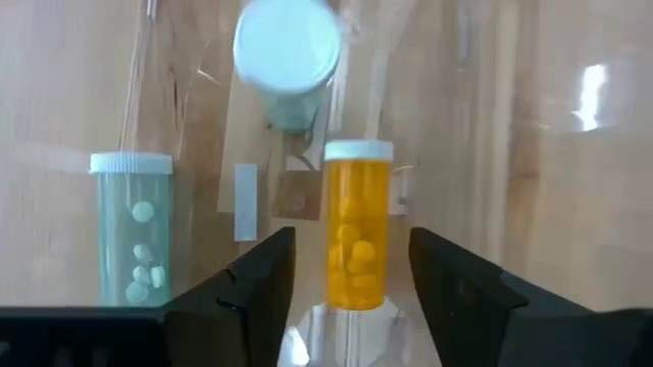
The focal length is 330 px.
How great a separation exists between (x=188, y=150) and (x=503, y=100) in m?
0.151

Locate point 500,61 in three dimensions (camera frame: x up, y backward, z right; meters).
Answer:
(0.062, -0.163, 0.085)

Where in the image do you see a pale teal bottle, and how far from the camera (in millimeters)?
(133, 229), 131 millimeters

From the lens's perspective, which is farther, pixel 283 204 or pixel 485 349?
pixel 283 204

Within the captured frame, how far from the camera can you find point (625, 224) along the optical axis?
166mm

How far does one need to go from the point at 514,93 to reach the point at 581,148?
0.146 feet

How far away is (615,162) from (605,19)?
7.5 centimetres

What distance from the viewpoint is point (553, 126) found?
0.164 meters

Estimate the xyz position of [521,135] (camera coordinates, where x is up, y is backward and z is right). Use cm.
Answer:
(2.5, -16.2, 9.5)

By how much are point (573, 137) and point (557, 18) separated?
62 mm

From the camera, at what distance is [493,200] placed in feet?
0.519

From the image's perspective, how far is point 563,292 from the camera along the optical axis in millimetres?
160

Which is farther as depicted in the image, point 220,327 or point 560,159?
point 560,159

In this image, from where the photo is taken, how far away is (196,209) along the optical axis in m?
0.142

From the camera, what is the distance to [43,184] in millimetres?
137

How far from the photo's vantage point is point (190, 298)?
0.062 m

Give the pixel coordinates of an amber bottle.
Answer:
(356, 226)

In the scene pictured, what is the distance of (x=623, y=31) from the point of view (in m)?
0.171

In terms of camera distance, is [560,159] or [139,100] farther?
[560,159]
